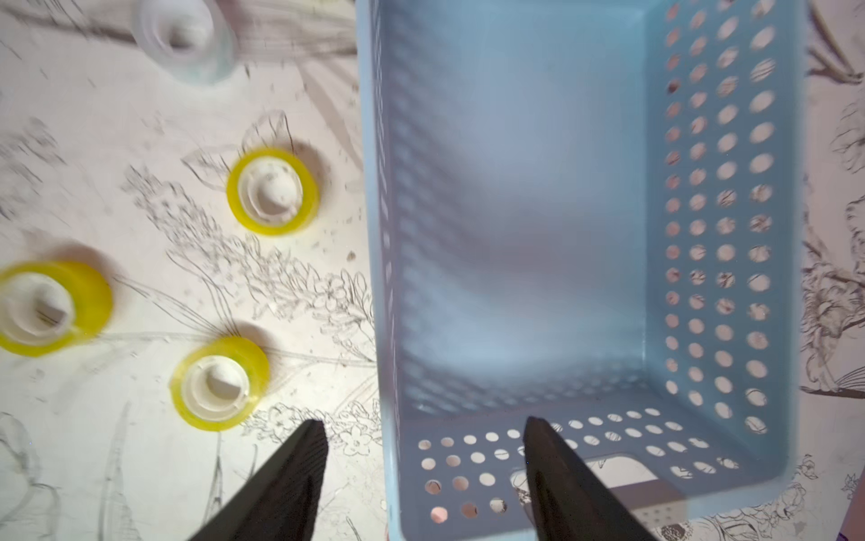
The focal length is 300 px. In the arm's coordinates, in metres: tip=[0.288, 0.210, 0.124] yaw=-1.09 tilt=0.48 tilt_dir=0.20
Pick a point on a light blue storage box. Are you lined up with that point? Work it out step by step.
Light blue storage box: pixel (584, 156)
Spot straight below the gripper: (402, 344)
Gap right in the image ≈ 0.130 m
Gap up in the image ≈ 0.124 m
Image right, in the arm's axes = (cos(yaw), sin(yaw)) = (cos(-1.09), sin(-1.09)) = (0.462, -0.887)
Image up, in the arm's axes = (-sin(yaw), cos(yaw)) = (0.887, 0.462)
Move = gap right × image right + gap up × image up = 0.130 × (0.462, -0.887) + 0.124 × (0.887, 0.462) = (0.170, -0.058) m
New position = tip + move = (0.288, 0.210) + (0.170, -0.058) = (0.458, 0.152) m
Length of the move = √(0.170² + (-0.058)²) = 0.180 m
Lined up (within 0.02 m)? 0.180 ≥ 0.02, so no
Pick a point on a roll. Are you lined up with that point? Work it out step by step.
Roll: pixel (220, 380)
Spot straight below the gripper: (402, 344)
Gap right in the image ≈ -0.115 m
Gap up in the image ≈ -0.019 m
Image right, in the arm's axes = (cos(yaw), sin(yaw)) = (cos(-1.09), sin(-1.09)) = (0.462, -0.887)
Image up, in the arm's axes = (-sin(yaw), cos(yaw)) = (0.887, 0.462)
Move = gap right × image right + gap up × image up = -0.115 × (0.462, -0.887) + (-0.019) × (0.887, 0.462) = (-0.070, 0.093) m
New position = tip + move = (0.288, 0.210) + (-0.070, 0.093) = (0.218, 0.303) m
Length of the move = √((-0.070)² + 0.093²) = 0.116 m
Lined up (within 0.02 m)? 0.116 ≥ 0.02, so no
